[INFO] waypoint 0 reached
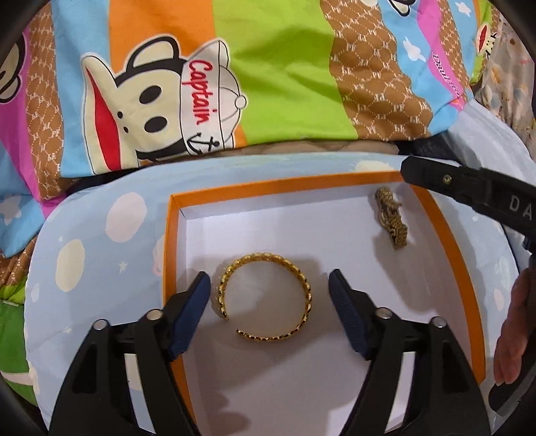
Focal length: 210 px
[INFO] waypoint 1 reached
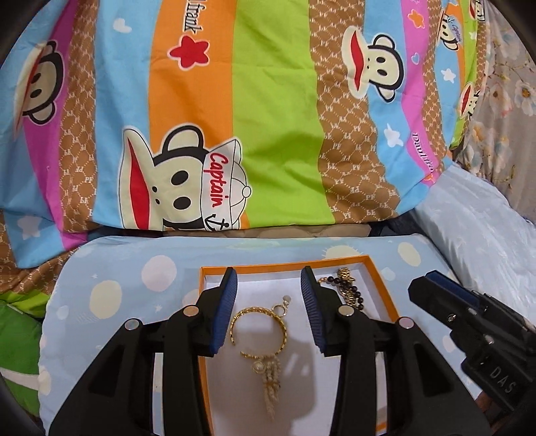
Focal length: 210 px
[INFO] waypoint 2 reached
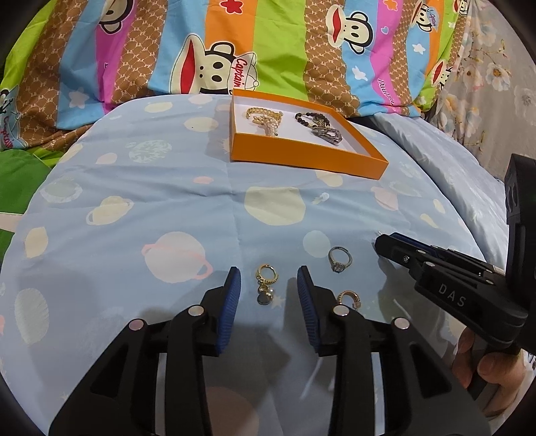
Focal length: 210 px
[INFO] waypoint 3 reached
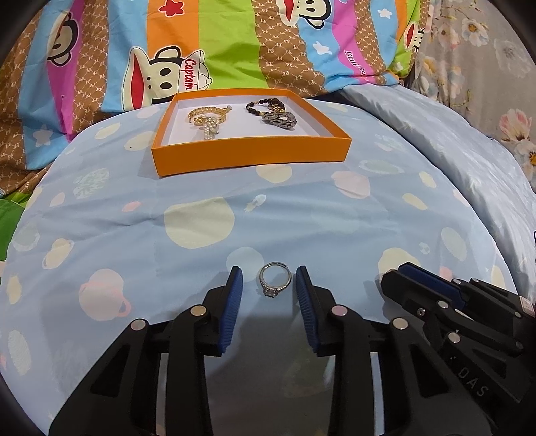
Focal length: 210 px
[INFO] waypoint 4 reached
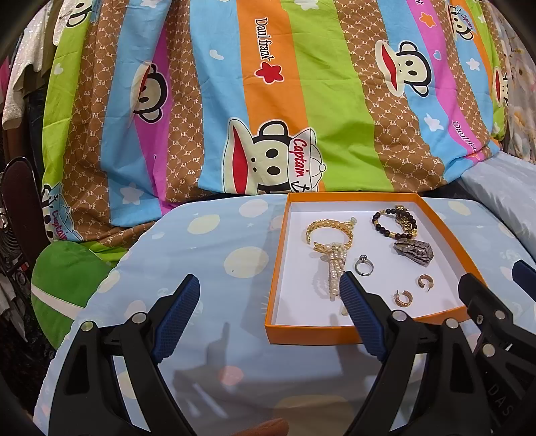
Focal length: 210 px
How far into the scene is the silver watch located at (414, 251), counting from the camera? Around 0.190 metres.
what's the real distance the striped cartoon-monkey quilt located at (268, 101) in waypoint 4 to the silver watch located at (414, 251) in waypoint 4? Around 0.399 metres.
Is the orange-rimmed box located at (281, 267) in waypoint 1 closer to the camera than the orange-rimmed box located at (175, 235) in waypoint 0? Nope.
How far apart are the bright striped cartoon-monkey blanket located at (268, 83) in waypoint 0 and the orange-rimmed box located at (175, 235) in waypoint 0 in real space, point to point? Around 0.213 metres.
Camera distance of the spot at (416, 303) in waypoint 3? Around 0.088 metres.
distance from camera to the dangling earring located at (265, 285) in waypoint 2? Around 0.131 metres.
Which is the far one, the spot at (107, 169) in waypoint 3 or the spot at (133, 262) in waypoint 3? The spot at (107, 169) in waypoint 3.
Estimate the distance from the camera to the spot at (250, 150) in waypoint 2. Around 0.206 metres.
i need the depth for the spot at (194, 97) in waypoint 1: Around 0.257 metres.
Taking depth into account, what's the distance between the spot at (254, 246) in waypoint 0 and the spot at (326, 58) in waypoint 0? Around 0.261 metres.
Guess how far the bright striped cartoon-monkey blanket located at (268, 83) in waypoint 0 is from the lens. Around 0.221 metres.
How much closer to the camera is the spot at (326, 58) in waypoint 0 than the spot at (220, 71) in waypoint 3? 0.188 metres.
